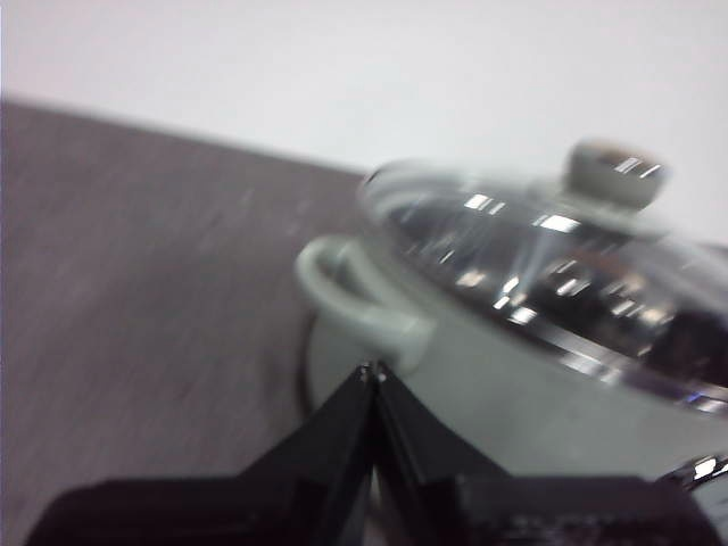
closer to viewer the point at (433,366) vs the point at (565,57) - The point at (433,366).
front-most of the point at (208,419), the point at (273,79) - The point at (208,419).
3D distance between the point at (139,430) and the point at (171,82) - 22 inches.
the point at (139,430) vs the point at (325,137) farther - The point at (325,137).
real distance the point at (433,366) to the point at (325,137) - 24 inches.
camera-to-point at (171,82) distance - 27 inches.
